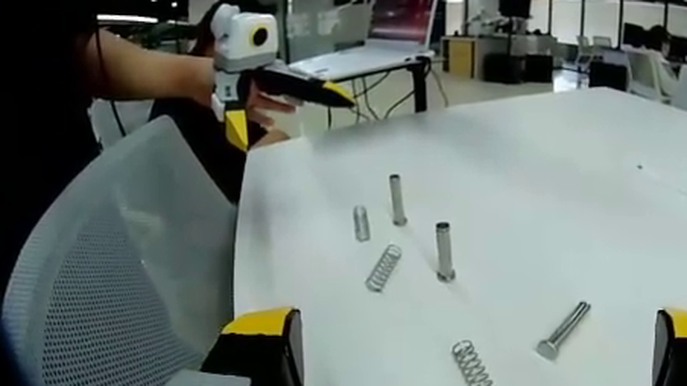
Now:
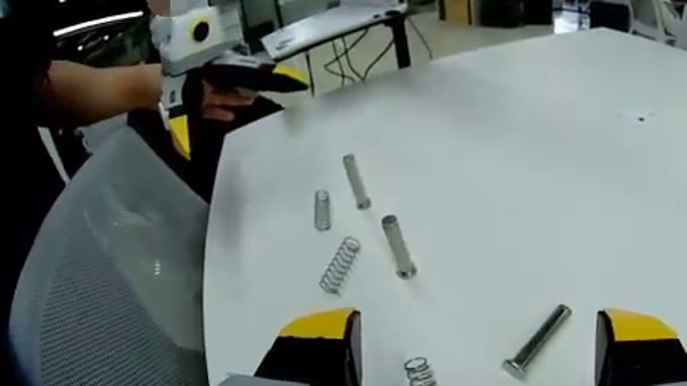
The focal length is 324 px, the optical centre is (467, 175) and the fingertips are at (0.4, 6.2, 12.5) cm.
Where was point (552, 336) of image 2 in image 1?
[575, 326]
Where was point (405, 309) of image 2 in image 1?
[447, 305]
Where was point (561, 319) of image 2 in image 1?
[583, 313]
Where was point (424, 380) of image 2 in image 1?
[470, 361]
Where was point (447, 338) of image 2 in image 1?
[487, 327]
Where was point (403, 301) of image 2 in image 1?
[445, 299]
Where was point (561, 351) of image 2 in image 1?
[583, 338]
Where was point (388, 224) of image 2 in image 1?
[441, 229]
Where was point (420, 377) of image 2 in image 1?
[466, 358]
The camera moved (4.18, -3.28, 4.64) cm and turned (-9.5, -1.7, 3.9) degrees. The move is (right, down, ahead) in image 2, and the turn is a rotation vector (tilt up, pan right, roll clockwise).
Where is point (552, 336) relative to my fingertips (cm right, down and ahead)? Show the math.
Match in image 1: (575, 326)
Lens distortion: large, but it mostly cancels out here
With the camera's turn undone = (575, 326) rotated by (9.5, 1.7, -3.9) degrees = (587, 259)
Parallax in y = 259 - 336 = -77 px
Pixels from centre = 259 - 175 = 84 px
Depth = (focal length * move down - pixels from centre * move ahead) / parallax = (324 * (-3.28) - 84 * 4.64) / (-77) = (-1062.72 - 389.76) / (-77) = -1452.48 / (-77) = 18.9 cm
Right of the camera ~ 5.6 cm
Down from the camera ~ 10.6 cm
Offset = (right, down, depth) - fingertips = (5.6, 10.6, 18.9) - (0.4, 6.2, 12.5) = (5.2, 4.4, 6.4) cm
Between the fingers? no
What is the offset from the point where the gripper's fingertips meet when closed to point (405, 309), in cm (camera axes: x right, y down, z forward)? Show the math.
Match in image 1: (447, 305)
Lens distortion: small
With the camera's turn undone = (447, 305) rotated by (9.5, 1.7, -3.9) degrees = (464, 247)
Parallax in y = 247 - 309 = -62 px
Pixels from centre = 247 - 175 = 72 px
Depth = (focal length * move down - pixels from centre * move ahead) / parallax = (324 * (-3.28) - 72 * 4.64) / (-62) = (-1062.72 - 334.08) / (-62) = -1396.8 / (-62) = 22.5 cm
Right of the camera ~ -4.7 cm
Down from the camera ~ 10.0 cm
Offset = (right, down, depth) - fingertips = (-4.7, 10.0, 22.5) - (0.4, 6.2, 12.5) = (-5.1, 3.8, 10.0) cm
Between the fingers? no
